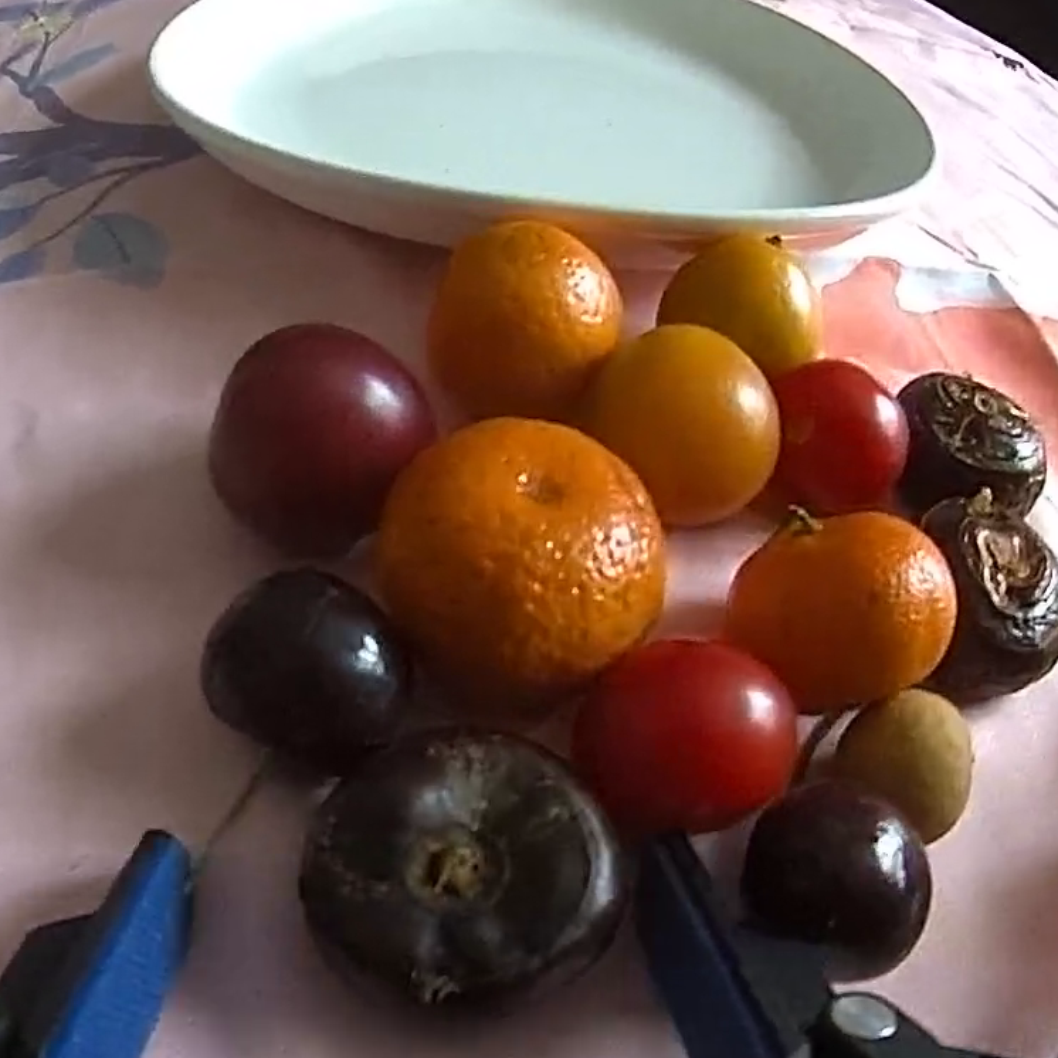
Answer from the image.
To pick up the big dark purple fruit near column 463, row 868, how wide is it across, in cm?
~4.0 cm.
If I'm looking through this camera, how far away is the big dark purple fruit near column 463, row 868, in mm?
~105 mm.
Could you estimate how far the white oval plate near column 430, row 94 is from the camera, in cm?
~25.6 cm.
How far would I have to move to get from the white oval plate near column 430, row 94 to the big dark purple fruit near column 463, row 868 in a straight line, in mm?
~257 mm.
